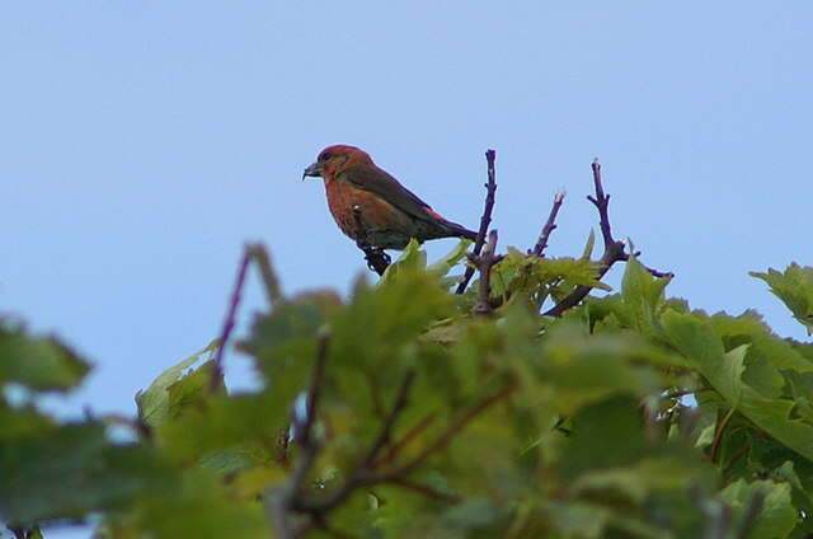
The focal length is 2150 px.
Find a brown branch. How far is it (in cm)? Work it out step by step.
Position in the image: (398, 470)
Endpoints: (299, 511), (515, 387)
Apparent span = √((515 − 299)² + (511 − 387)²) = 249 px
Real span ≈ 17.0 cm
Depth = focal length × real span ÷ apparent span = 2150 × 17.0 ÷ 249 = 146.8 cm
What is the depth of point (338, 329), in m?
1.471
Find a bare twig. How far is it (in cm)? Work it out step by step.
Position in the image: (609, 252)
Endpoints: (560, 315), (600, 164)
Apparent span = √((600 − 560)² + (315 − 164)²) = 156 px
Real span ≈ 14.6 cm
Depth = focal length × real span ÷ apparent span = 2150 × 14.6 ÷ 156 = 201.2 cm
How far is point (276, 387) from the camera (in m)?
1.478
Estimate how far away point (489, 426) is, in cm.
146.4
